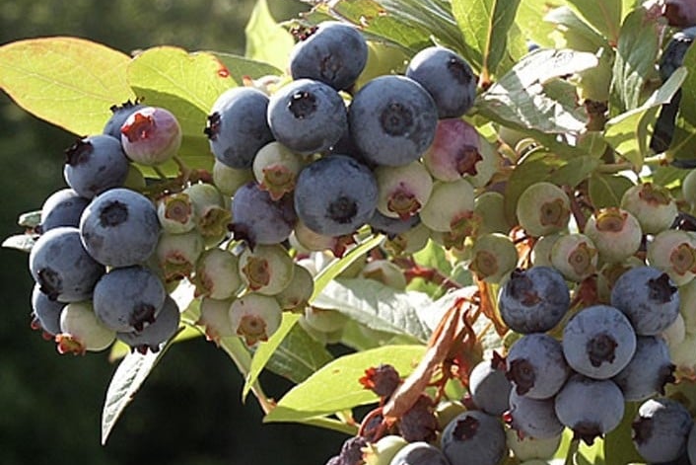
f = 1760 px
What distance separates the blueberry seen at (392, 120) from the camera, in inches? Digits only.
12.7
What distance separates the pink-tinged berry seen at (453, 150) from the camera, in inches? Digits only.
13.2
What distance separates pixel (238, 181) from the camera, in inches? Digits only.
13.2
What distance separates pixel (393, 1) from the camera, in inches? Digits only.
14.1
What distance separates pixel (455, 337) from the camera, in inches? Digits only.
15.4
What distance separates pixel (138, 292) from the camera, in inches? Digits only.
13.1
